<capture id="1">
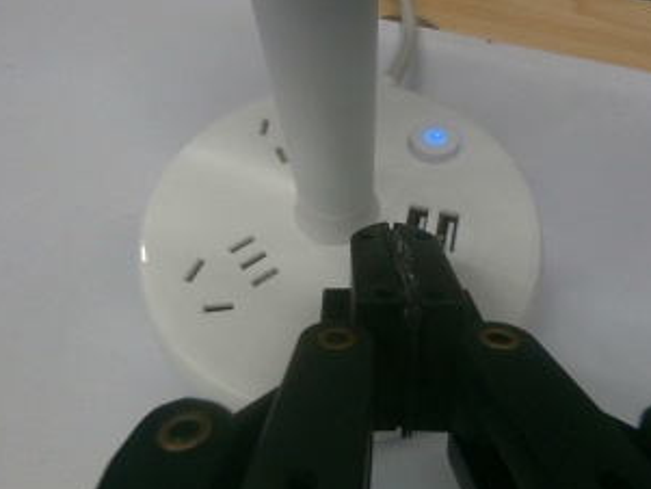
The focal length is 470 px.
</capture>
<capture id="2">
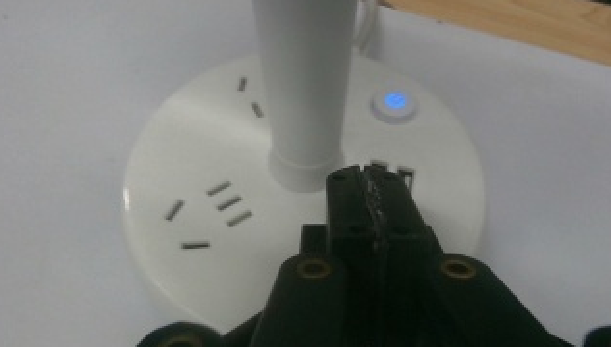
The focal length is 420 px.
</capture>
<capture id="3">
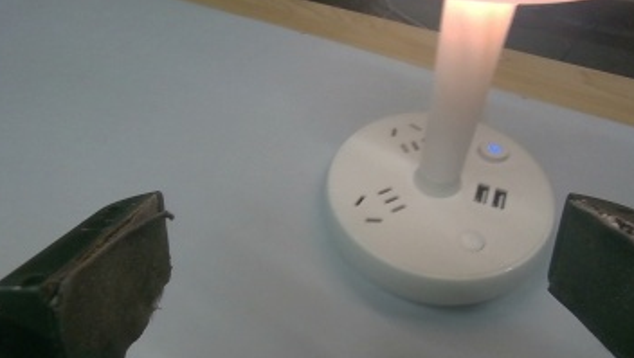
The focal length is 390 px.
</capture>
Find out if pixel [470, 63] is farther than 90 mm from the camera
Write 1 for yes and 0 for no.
1
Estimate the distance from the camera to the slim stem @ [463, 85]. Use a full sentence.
The camera is separated from the slim stem @ [463, 85] by 151 mm.
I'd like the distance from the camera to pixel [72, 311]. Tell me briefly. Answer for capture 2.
Pixel [72, 311] sits 137 mm from the camera.
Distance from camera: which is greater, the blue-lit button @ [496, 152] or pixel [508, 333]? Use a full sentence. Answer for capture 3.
Between the blue-lit button @ [496, 152] and pixel [508, 333], the object deeper in the scene is the blue-lit button @ [496, 152].
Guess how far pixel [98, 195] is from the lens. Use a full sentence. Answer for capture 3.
Relative to the camera, pixel [98, 195] sits at a depth of 249 mm.
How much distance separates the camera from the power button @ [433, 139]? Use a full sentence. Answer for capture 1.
The distance between the camera and the power button @ [433, 139] comes out to 146 mm.
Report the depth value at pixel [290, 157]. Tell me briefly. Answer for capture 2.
The distance from the camera to pixel [290, 157] is 122 mm.
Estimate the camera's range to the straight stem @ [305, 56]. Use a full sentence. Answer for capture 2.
The estimated depth of the straight stem @ [305, 56] from the camera is 91 mm.
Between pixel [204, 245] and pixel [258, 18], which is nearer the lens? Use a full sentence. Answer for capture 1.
The nearer to the camera, of pixel [258, 18] and pixel [204, 245], is pixel [258, 18].
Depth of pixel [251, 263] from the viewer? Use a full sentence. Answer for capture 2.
From the look of it, pixel [251, 263] is 116 mm from the camera.
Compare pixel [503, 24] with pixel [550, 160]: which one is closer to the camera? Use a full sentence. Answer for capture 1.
Looking at pixel [503, 24] and pixel [550, 160], the camera sits closer to pixel [550, 160].
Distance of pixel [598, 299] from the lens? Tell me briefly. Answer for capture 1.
The camera sees pixel [598, 299] at a depth of 149 mm.
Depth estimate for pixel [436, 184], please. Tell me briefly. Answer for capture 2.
Measured from the camera, pixel [436, 184] is 133 mm away.
